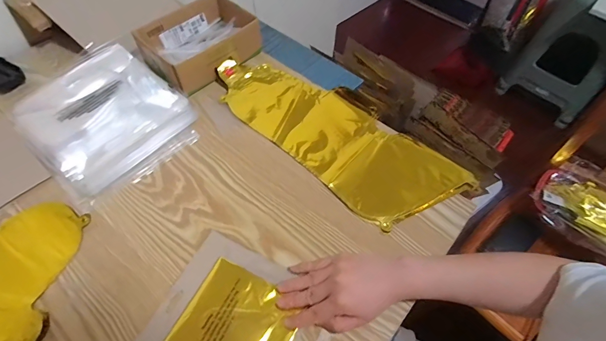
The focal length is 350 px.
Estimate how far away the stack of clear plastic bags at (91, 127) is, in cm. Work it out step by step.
Edge pixels: (35, 49), (127, 183)
Actual span ≈ 26.4 cm
Span in the image = √((127 − 35)² + (183 − 49)²) = 163 px
Distance from the camera = focal length × actual span ÷ span in the image = 350 × 26.4 ÷ 163 = 56.7 cm
